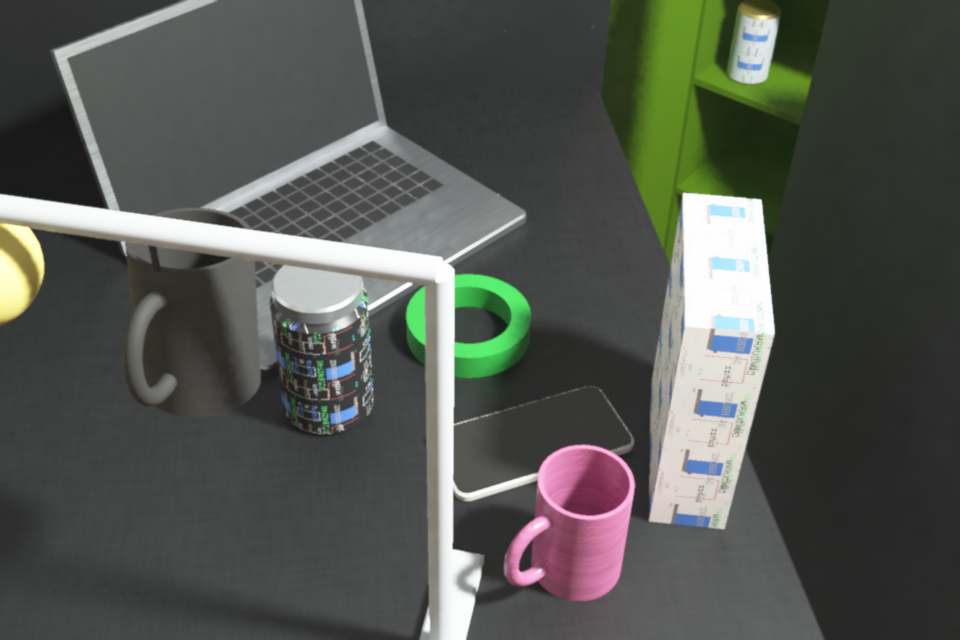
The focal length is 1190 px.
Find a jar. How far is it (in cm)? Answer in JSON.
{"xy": [322, 348], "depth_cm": 89.9}
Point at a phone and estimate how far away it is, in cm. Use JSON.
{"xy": [530, 439], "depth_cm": 95.9}
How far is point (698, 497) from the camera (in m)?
0.884
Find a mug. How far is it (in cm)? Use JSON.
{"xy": [574, 540], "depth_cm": 80.9}
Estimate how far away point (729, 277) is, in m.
0.809
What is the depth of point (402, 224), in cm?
116.0
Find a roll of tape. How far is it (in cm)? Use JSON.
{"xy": [484, 352], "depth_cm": 101.1}
